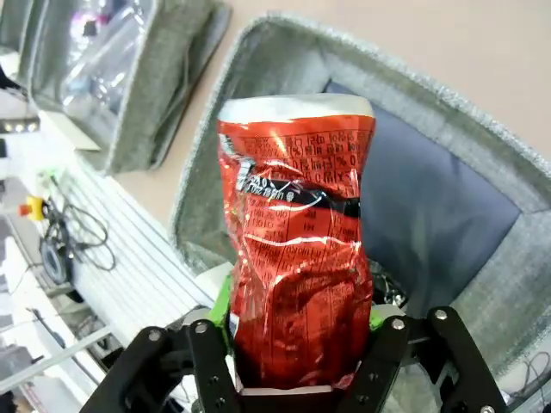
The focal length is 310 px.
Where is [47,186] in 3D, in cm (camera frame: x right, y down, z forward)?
(-60.7, -6.9, 67.7)

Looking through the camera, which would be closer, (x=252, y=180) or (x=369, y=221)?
(x=252, y=180)

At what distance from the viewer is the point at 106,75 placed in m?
0.386

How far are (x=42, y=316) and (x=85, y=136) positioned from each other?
0.756 meters

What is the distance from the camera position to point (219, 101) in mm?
212

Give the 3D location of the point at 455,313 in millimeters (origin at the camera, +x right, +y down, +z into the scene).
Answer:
(68, 38, 100)

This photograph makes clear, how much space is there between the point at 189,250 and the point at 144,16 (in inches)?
12.67

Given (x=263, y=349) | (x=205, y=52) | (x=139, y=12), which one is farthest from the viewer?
(x=139, y=12)

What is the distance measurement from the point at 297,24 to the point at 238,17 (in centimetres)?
16.0

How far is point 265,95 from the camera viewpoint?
0.250 m

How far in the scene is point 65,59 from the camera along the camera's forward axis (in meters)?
0.388

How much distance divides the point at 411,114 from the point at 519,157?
93 mm

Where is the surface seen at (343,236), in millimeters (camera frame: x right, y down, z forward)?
(21, 7, 93)

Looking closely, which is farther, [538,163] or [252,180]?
[538,163]

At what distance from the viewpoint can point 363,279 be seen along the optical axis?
9.6cm

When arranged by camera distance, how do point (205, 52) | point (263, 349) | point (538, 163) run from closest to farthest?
point (263, 349) < point (538, 163) < point (205, 52)

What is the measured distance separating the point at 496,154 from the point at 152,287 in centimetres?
64.4

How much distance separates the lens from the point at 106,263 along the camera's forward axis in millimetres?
688

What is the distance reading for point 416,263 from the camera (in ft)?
0.836

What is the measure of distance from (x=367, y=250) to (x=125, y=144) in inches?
10.29

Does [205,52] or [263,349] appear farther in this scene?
[205,52]

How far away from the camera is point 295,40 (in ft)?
0.712

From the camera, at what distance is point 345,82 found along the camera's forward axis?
24.7cm
